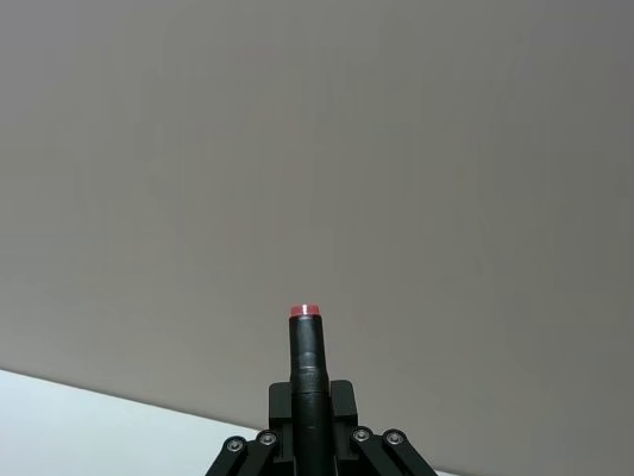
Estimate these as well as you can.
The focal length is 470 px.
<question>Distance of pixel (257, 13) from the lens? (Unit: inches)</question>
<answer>I'd estimate 10 inches.</answer>
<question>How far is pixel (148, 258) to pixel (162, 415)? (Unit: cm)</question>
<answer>I'd say 13 centimeters.</answer>
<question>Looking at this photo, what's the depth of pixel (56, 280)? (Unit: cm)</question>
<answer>Around 35 centimeters.</answer>
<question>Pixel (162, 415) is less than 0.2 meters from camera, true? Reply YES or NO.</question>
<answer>NO.</answer>
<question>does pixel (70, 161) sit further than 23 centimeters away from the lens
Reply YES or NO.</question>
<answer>YES.</answer>
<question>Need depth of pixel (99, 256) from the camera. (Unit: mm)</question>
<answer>337 millimeters, roughly.</answer>
